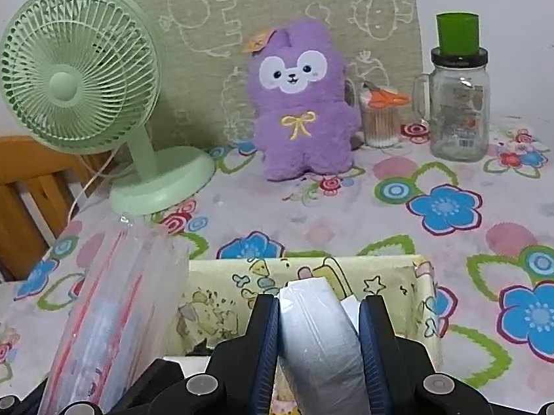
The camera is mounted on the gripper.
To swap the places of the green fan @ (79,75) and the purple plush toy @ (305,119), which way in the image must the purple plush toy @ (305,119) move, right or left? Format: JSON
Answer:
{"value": "left"}
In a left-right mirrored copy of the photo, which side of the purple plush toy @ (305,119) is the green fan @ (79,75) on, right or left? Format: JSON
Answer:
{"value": "right"}
